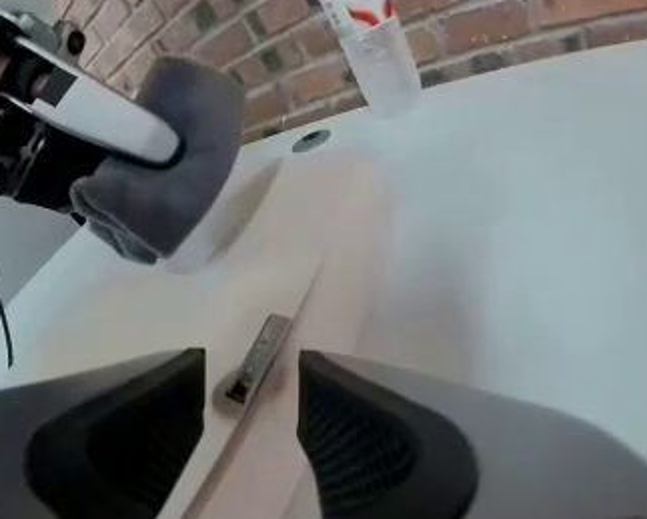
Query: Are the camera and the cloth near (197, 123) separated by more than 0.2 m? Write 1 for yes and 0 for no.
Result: 0
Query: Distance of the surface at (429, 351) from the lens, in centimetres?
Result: Depth: 16 cm.
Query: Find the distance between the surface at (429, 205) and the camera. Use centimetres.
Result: 23 cm or so.
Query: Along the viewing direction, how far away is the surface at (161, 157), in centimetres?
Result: That's 13 cm.
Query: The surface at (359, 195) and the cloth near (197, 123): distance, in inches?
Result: It comes to 7 in.
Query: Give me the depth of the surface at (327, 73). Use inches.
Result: That's 16 in.
